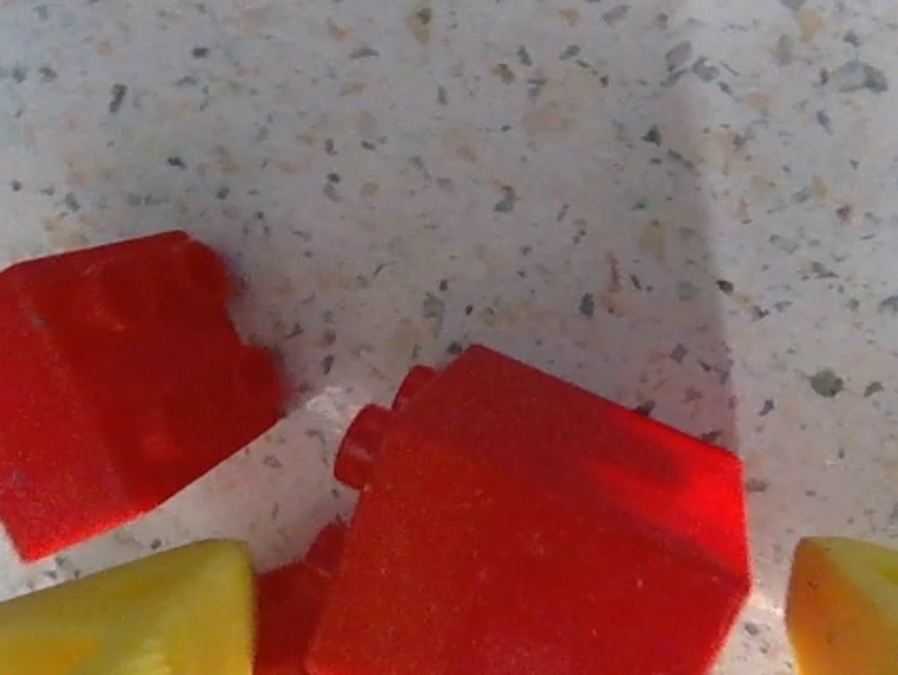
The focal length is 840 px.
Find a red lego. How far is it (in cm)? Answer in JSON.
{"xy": [92, 375], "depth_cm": 9.3}
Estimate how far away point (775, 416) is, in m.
0.105
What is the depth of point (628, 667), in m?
0.081
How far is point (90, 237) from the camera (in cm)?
12.5
